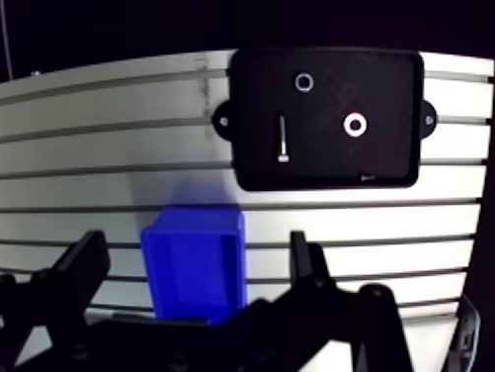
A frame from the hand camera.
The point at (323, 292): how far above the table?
299 millimetres
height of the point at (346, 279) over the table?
0 millimetres
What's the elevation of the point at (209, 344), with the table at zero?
329 millimetres
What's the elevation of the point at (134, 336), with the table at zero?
325 millimetres
